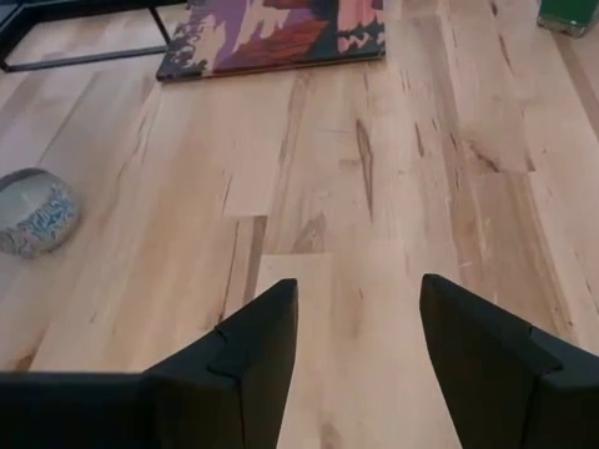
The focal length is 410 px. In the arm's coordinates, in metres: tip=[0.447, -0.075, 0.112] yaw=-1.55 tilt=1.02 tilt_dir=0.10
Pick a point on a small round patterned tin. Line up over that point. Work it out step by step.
Small round patterned tin: at (24, 212)
Where the gripper would land: (377, 408)
Gap right in the image ≈ -0.222 m
Gap up in the image ≈ 0.120 m
Image right, in the arm's axes = (cos(yaw), sin(yaw)) = (cos(-1.55), sin(-1.55)) = (0.021, -1.000)
Image up, in the arm's axes = (-sin(yaw), cos(yaw)) = (1.000, 0.021)
Move = gap right × image right + gap up × image up = -0.222 × (0.021, -1.000) + 0.120 × (1.000, 0.021) = (0.115, 0.225) m
Target = tip + move = (0.447, -0.075) + (0.115, 0.225) = (0.562, 0.150) m
Length of the move = √(0.115² + 0.225²) = 0.253 m
Lined up before the move (within 0.02 m)? 0.253 ≥ 0.02, so no
